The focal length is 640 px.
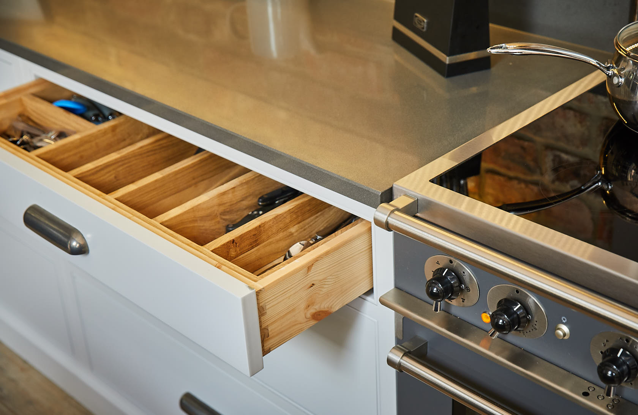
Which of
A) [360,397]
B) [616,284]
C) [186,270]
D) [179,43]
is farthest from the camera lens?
[179,43]

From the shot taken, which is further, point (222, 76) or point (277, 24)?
point (277, 24)

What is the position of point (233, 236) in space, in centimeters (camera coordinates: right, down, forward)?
(-12, 4, 91)

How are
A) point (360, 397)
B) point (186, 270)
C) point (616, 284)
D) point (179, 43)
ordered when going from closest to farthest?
point (616, 284)
point (186, 270)
point (360, 397)
point (179, 43)

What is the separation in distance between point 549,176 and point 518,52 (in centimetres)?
17

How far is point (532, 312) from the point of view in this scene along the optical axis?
69 cm

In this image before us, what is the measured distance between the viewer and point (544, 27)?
1.26m

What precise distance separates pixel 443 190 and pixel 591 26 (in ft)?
2.06

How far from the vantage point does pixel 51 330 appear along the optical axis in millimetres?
1630

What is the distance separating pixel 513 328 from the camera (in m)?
0.70

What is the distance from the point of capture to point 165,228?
90 cm

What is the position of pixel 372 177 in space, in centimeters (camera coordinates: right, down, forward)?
(7, -4, 83)

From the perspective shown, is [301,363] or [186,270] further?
[301,363]

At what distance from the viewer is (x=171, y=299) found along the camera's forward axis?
0.86 metres

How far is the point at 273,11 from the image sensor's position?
4.76 feet

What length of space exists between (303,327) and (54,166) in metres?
0.55

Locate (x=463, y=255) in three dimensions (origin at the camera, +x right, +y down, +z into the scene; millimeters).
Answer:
(158, 53, 700)

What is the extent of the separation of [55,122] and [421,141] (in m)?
0.82

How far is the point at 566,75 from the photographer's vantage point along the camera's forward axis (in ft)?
3.65

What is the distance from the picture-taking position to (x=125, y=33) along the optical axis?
1.40 m

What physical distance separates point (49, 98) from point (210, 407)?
2.55ft

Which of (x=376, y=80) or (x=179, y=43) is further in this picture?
(x=179, y=43)

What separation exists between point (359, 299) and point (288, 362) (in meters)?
0.23
